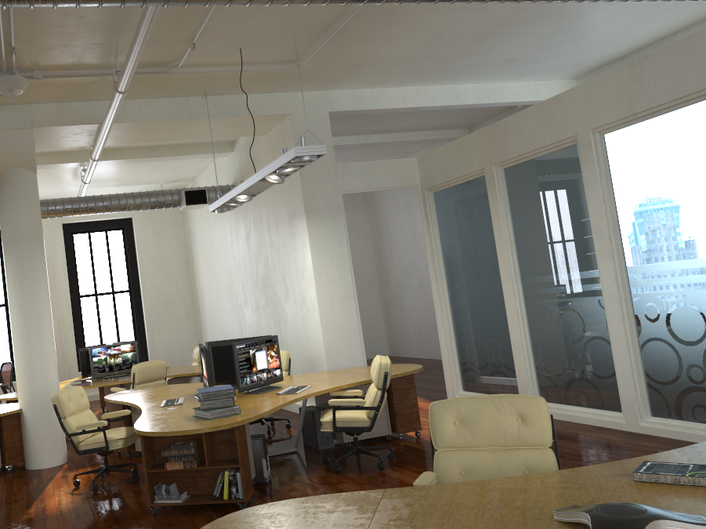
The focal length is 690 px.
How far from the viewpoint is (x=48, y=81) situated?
727 cm

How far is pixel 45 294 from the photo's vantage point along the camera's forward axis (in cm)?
811

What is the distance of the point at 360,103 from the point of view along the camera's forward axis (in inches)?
389

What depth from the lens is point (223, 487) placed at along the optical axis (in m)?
5.86

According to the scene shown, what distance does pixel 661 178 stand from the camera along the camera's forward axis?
22.8ft

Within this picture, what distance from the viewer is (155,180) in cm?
1383

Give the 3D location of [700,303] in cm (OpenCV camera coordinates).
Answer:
(290, 33, 675)

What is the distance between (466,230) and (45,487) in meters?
6.01

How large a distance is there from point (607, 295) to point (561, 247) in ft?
2.59

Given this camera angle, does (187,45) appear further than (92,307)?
No

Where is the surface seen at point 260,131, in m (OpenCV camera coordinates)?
(-1.33, -1.94, 10.05)

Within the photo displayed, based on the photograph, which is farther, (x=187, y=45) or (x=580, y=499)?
(x=187, y=45)

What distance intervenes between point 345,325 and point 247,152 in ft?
11.5

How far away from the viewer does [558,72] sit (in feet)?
35.9

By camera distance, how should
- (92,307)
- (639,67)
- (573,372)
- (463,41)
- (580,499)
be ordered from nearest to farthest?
(580,499) < (639,67) < (573,372) < (463,41) < (92,307)

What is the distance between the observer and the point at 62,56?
6670mm

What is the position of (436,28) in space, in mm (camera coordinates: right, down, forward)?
(887, -2618, 8079)

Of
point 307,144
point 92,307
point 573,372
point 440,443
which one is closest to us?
point 440,443

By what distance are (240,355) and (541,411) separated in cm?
378

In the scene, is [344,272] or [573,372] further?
[344,272]

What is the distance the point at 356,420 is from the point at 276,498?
1.10m

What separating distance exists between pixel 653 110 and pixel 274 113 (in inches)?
174

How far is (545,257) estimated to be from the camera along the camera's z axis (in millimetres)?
8304
